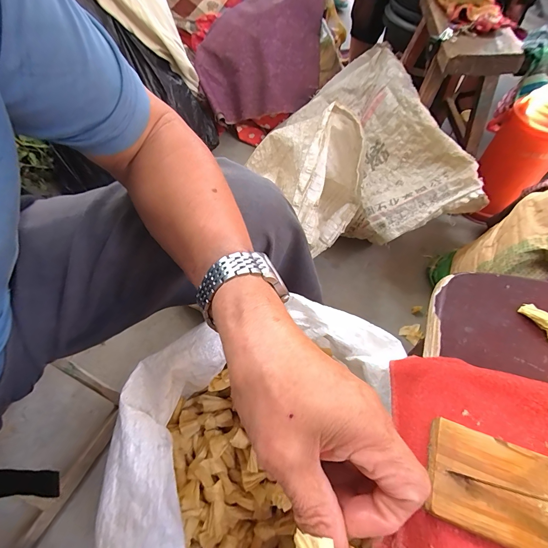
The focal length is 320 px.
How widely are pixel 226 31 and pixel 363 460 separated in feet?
4.344

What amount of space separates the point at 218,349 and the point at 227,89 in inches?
40.29

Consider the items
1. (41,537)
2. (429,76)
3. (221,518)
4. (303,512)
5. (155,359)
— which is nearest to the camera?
(303,512)

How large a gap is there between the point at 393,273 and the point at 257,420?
754 millimetres

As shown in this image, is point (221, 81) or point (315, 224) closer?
point (315, 224)

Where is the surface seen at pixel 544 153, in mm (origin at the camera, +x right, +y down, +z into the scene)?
(635, -282, 750)

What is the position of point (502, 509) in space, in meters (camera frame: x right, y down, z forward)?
(0.144, 0.148, 0.201)

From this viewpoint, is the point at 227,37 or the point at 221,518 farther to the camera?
the point at 227,37

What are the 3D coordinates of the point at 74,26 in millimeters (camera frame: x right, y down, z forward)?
(-126, -156, 201)

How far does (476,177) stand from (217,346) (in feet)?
2.152

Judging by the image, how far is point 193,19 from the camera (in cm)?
133.1

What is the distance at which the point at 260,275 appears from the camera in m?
0.209

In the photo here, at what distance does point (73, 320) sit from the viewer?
14.18 inches

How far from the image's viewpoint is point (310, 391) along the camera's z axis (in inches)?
6.33

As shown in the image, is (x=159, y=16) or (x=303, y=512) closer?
(x=303, y=512)

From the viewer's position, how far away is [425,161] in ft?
2.417

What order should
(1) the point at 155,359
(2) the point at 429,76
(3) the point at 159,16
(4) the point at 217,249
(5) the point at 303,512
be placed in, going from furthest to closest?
(3) the point at 159,16
(2) the point at 429,76
(1) the point at 155,359
(4) the point at 217,249
(5) the point at 303,512

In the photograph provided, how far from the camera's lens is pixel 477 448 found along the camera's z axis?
0.720ft

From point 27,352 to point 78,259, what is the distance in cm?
12.3

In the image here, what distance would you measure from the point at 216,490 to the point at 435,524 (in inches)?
9.97

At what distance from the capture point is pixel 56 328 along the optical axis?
0.360 meters

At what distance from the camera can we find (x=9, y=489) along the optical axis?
34.1 cm

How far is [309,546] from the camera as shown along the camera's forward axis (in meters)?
0.141
